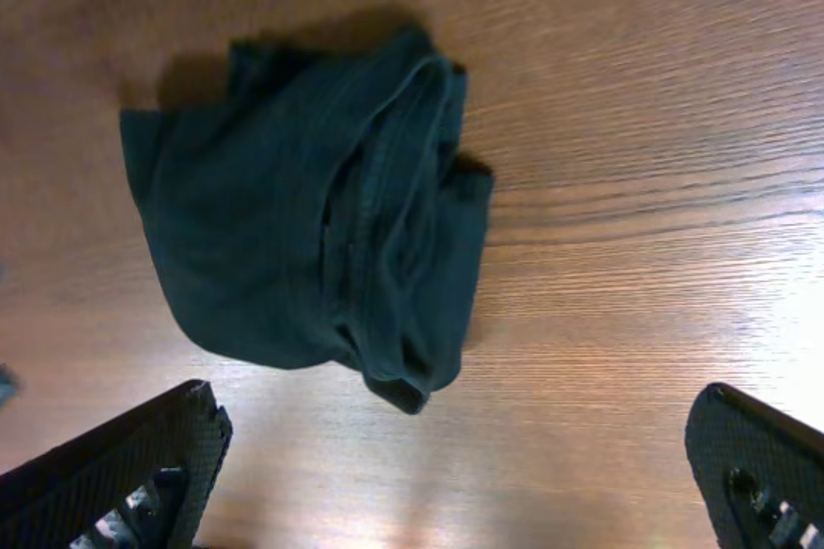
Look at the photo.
- Relative to my gripper, is the cloth near (312, 203) on the left or the right?
- left
- how far forward along the gripper's axis is the cloth near (312, 203) relative to the finger tips
(in centimetres)
- about 13.5 centimetres
